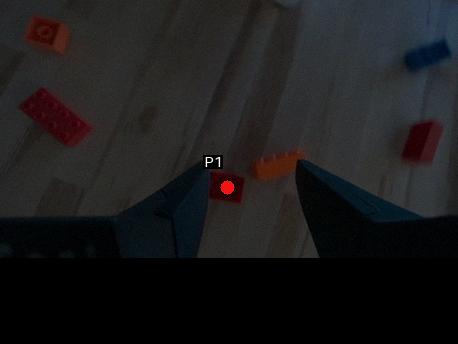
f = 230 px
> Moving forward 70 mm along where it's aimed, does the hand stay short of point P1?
Yes.
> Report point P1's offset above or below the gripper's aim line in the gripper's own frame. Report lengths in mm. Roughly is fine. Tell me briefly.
Go 106 mm down.
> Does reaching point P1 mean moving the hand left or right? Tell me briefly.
Should be left.
